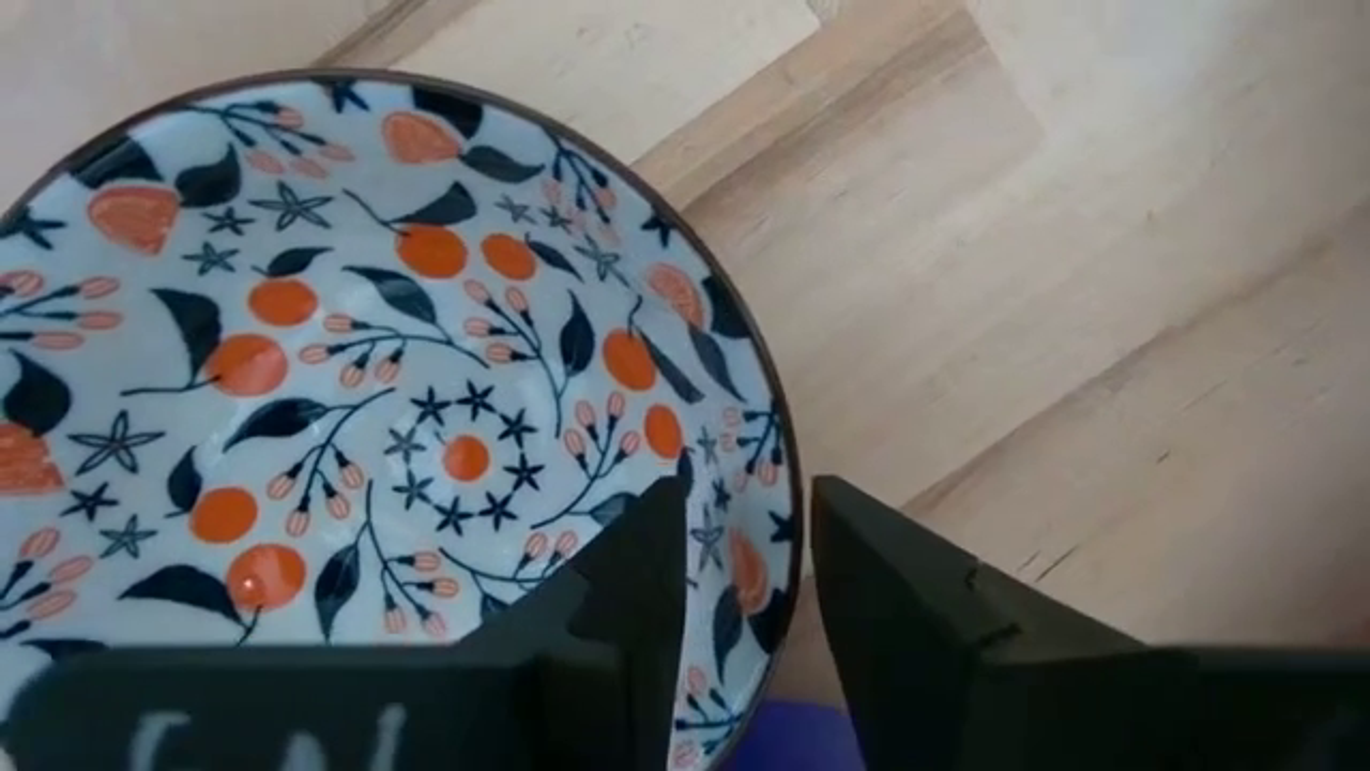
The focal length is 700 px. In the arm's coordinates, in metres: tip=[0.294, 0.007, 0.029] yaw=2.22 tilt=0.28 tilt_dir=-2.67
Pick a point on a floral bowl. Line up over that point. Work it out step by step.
Floral bowl: at (367, 386)
Going straight down, the gripper lands at: (755, 513)
Gap right in the picture ≈ -0.069 m
Gap up in the picture ≈ 0.018 m
Picture right, in the arm's axes = (cos(yaw), sin(yaw)) = (cos(2.22), sin(2.22)) = (-0.605, 0.797)
Picture up, in the arm's axes = (-sin(yaw), cos(yaw)) = (-0.797, -0.605)
Move = gap right * picture right + gap up * picture up = -0.069 * (-0.605, 0.797) + 0.018 * (-0.797, -0.605) = (0.027, -0.066) m
Target = tip + move = (0.294, 0.007) + (0.027, -0.066) = (0.321, -0.059) m
Distance to move = sqrt(0.027^2 + (-0.066)^2) = 0.071 m
Lined up already (within 0.02 m)? 0.071 >= 0.02, so no
